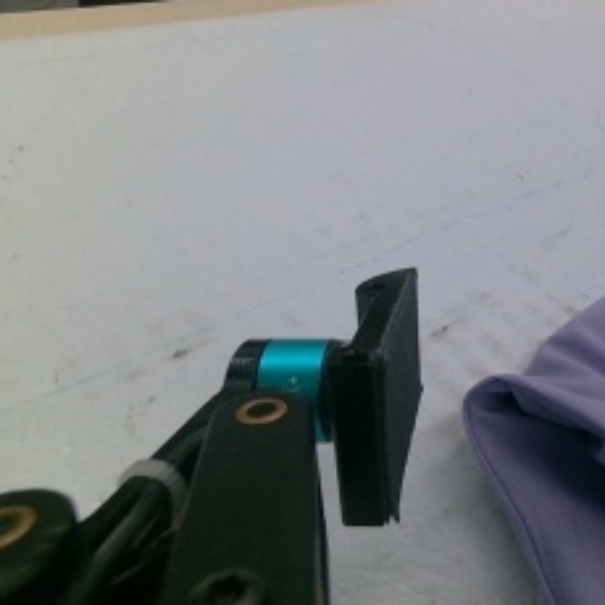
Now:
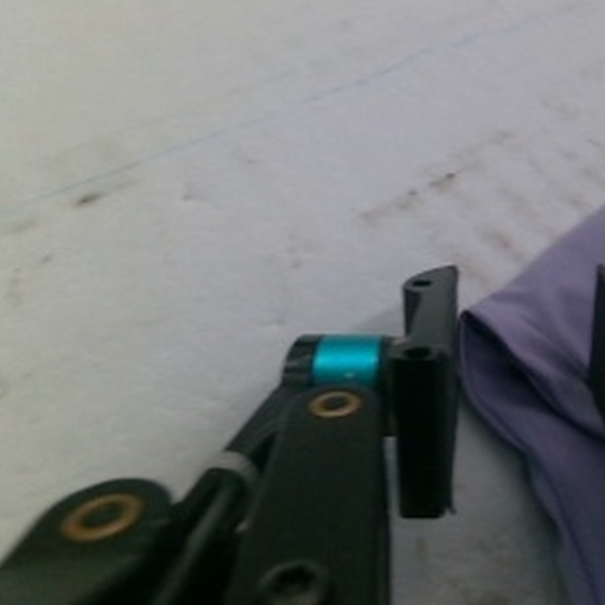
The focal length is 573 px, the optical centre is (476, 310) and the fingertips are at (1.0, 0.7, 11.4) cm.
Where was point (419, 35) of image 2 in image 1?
[417, 221]
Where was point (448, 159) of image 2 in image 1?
[443, 315]
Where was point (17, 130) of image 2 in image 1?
[127, 303]
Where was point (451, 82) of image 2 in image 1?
[442, 256]
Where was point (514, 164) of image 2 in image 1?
[492, 317]
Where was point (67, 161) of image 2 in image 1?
[163, 326]
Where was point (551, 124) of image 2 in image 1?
[518, 286]
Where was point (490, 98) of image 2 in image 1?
[472, 267]
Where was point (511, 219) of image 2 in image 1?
[491, 359]
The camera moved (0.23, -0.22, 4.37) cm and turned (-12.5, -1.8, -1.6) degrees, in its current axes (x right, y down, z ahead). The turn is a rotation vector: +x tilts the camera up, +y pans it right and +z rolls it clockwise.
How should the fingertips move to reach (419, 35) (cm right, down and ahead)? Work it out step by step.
Match in image 1: (417, 221)
Lens distortion: small
With the camera's turn undone = (417, 221) rotated by (12.5, 1.8, 1.6) degrees = (437, 85)
Shift in y = 85 − 35 = 50 px
Pixels from centre = 85 − 310 = -225 px
Depth = (focal length × move down − pixels from centre × move ahead) / shift = (573 × (-0.22) − (-225) × 4.37) / 50 = (-126.06 − (-983.25)) / 50 = 857.19 / 50 = 17.1 cm
Right of the camera = (x − centre x) × depth / focal length = (419 − 476) × 17.1 / 573 = -1.7 cm
Down from the camera = (y − centre y) × depth / focal length = (35 − 310) × 17.1 / 573 = -8.2 cm
Offset = (right, down, depth) − fingertips = (-1.7, -8.2, 17.1) − (1.0, 0.7, 11.4) = (-2.7, -8.9, 5.7) cm
Would the fingertips close on that exact spot? no
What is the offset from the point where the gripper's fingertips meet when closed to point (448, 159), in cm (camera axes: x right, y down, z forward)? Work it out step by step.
Match in image 1: (443, 315)
Lens distortion: small
With the camera's turn undone = (443, 315) rotated by (12.5, 1.8, 1.6) degrees = (462, 188)
Shift in y = 188 − 159 = 29 px
Pixels from centre = 188 − 310 = -122 px
Depth = (focal length × move down − pixels from centre × move ahead) / shift = (573 × (-0.22) − (-122) × 4.37) / 29 = (-126.06 − (-533.14)) / 29 = 407.08 / 29 = 14.0 cm
Right of the camera = (x − centre x) × depth / focal length = (448 − 476) × 14.0 / 573 = -0.7 cm
Down from the camera = (y − centre y) × depth / focal length = (159 − 310) × 14.0 / 573 = -3.7 cm
Offset = (right, down, depth) − fingertips = (-0.7, -3.7, 14.0) − (1.0, 0.7, 11.4) = (-1.7, -4.4, 2.6) cm
Would the fingertips close on that exact spot? no
